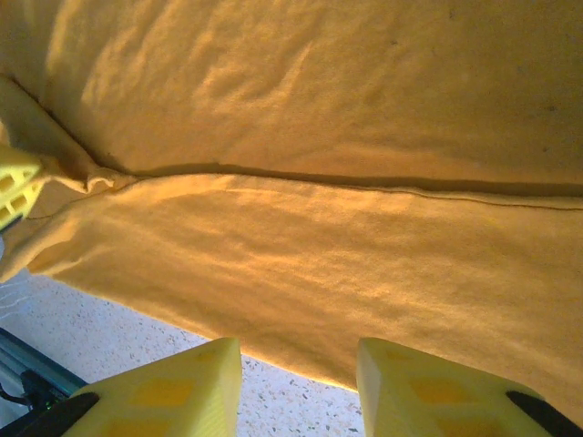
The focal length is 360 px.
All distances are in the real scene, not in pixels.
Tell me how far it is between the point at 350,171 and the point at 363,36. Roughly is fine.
About 6 centimetres, straight-line.
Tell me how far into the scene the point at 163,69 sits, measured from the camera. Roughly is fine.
Depth: 22 centimetres.
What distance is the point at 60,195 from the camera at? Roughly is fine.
32 centimetres.
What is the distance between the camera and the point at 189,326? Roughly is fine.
Approximately 25 centimetres.
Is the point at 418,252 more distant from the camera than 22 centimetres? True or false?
False
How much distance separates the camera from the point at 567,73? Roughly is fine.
12 centimetres or so.
